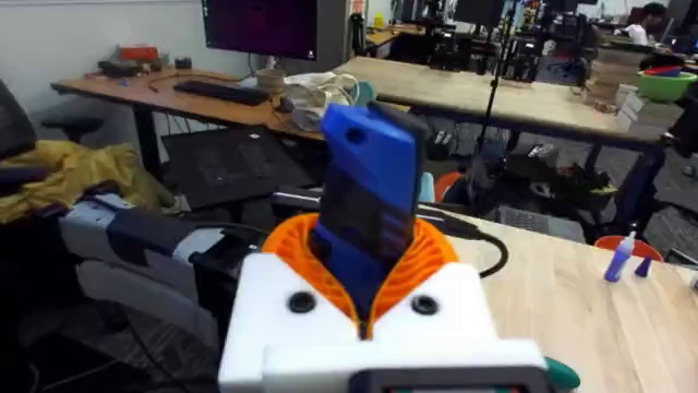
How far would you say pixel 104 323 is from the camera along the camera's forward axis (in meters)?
1.53

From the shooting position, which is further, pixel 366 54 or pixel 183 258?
pixel 366 54

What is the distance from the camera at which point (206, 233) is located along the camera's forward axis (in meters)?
0.40

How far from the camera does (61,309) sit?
157.6 centimetres

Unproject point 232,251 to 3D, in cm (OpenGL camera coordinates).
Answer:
(-11.7, -5.9, -38.5)

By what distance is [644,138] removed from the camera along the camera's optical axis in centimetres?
169.0

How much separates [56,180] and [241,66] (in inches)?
65.81

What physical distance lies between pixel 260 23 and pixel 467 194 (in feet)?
4.00

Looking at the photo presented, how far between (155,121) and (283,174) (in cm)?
172.3

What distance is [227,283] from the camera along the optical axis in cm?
35.4

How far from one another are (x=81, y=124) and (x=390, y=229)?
1.85 m

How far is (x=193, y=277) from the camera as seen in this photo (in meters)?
0.38

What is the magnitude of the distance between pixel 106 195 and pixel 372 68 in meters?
2.16

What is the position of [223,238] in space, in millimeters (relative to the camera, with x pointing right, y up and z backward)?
(-129, -48, -395)

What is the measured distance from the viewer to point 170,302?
411 mm

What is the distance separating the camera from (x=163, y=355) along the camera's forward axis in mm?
1419

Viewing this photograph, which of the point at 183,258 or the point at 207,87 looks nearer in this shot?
the point at 183,258

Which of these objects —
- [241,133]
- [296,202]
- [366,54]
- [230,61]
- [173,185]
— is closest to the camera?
[296,202]

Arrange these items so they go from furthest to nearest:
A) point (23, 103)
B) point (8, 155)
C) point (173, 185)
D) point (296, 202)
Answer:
point (173, 185), point (23, 103), point (8, 155), point (296, 202)

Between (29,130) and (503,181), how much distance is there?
2.15 m

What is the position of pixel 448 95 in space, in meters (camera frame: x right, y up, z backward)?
(0.483, 0.481, -2.028)

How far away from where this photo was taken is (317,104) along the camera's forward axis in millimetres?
1375

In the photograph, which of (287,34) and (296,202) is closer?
(296,202)
